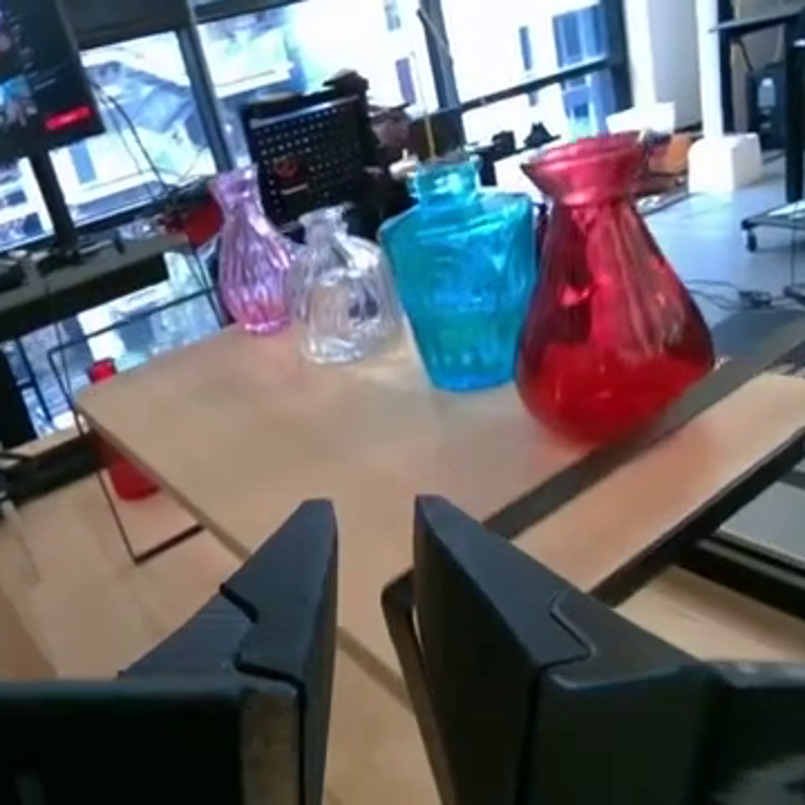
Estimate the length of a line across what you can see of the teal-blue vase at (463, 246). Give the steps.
Physical size: about 10.3 cm
Edge pixels: (435, 162), (508, 378)
Apparent size = sqrt((508 - 435)^2 + (378 - 162)^2) = 228 px
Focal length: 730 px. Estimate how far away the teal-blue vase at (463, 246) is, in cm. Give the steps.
Distance = focal length * physical size / apparent size = 730 * 10.3 / 228 = 33.0 cm
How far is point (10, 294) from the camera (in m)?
1.108
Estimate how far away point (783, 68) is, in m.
3.303
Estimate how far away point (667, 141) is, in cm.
449.4
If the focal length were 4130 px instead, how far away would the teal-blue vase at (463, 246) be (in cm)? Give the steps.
Distance = focal length * physical size / apparent size = 4130 * 10.3 / 228 = 186.6 cm
